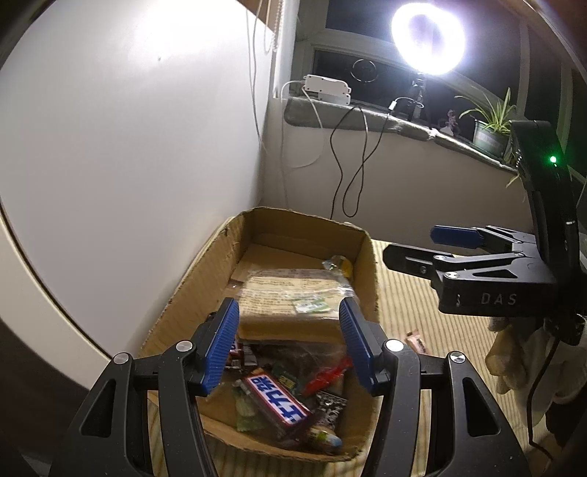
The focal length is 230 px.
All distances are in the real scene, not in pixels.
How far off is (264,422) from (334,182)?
62.8cm

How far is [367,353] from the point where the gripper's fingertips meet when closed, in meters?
0.07

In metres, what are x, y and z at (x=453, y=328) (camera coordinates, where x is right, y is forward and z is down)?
(0.231, 0.240, 0.118)

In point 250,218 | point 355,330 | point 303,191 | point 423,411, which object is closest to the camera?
point 355,330

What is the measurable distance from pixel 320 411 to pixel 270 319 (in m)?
0.09

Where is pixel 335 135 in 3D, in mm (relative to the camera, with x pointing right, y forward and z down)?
(128, 565, -298)

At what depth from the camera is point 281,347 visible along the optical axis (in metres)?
0.18

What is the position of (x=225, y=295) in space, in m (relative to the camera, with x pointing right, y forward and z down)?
(-0.076, 0.256, 0.060)

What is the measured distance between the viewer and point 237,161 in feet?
1.44

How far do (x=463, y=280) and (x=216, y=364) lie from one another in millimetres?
110

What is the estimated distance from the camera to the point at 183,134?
226 millimetres

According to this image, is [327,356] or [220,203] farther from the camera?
[220,203]

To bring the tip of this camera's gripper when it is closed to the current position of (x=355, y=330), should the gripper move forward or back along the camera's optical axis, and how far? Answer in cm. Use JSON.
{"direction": "back", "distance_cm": 4.3}

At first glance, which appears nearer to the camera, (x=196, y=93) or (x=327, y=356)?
(x=327, y=356)

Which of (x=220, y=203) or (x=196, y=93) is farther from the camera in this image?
(x=220, y=203)

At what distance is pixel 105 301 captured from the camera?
143mm

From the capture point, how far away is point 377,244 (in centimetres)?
36.7

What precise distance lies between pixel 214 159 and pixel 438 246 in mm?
781

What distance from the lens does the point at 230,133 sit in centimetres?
36.3

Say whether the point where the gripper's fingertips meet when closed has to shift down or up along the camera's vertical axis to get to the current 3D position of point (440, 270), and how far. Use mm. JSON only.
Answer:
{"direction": "up", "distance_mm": 21}

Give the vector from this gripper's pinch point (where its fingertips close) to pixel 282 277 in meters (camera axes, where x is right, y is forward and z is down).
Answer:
(-0.007, 0.099, -0.001)

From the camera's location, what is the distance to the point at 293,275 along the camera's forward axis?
231mm

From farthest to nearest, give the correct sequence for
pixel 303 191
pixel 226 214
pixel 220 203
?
pixel 303 191 > pixel 226 214 > pixel 220 203

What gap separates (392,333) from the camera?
0.24 metres

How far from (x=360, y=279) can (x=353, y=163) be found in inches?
17.57

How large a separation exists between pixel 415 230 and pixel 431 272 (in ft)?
2.23

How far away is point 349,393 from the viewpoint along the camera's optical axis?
0.16 m
